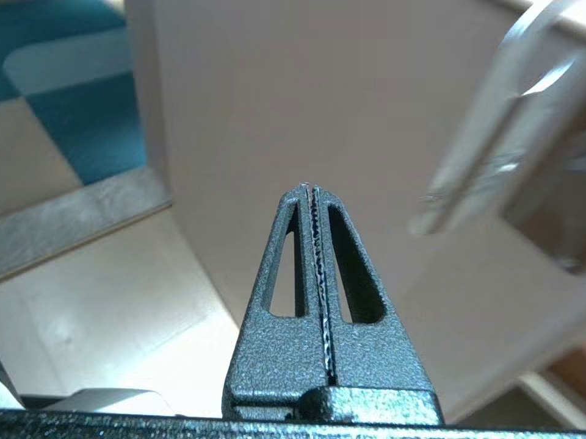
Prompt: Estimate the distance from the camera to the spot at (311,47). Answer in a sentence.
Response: The distance between the lens and the spot at (311,47) is 445 millimetres.

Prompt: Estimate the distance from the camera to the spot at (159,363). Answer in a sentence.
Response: The distance between the lens and the spot at (159,363) is 1035 millimetres.

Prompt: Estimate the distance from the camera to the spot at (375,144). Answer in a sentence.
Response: The distance between the lens and the spot at (375,144) is 412 millimetres.

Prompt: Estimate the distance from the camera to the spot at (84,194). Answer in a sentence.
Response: The distance between the lens and the spot at (84,194) is 1390 millimetres.

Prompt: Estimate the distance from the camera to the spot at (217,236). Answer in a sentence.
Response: The distance between the lens and the spot at (217,236) is 1001 millimetres.

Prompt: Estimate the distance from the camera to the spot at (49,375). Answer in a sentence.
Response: The distance between the lens and the spot at (49,375) is 1000 millimetres.

